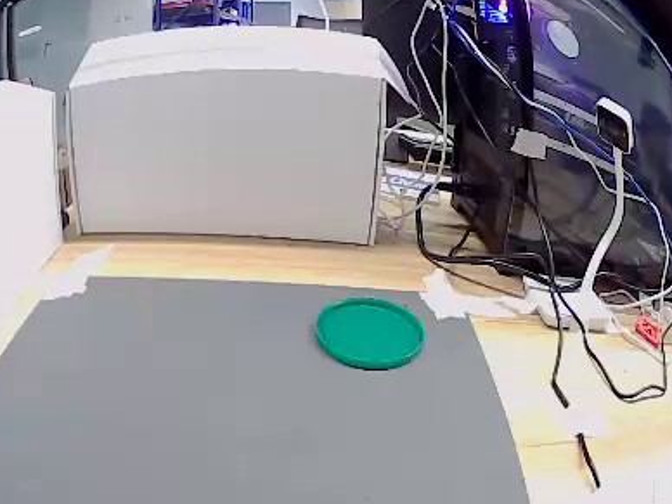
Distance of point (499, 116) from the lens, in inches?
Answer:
18.8
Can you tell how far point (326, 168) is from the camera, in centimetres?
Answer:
49.3
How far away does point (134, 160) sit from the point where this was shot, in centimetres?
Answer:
47.9
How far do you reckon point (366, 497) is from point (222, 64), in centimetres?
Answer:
40.2
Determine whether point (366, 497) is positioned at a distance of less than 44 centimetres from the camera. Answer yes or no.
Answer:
Yes
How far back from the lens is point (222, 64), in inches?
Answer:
17.3
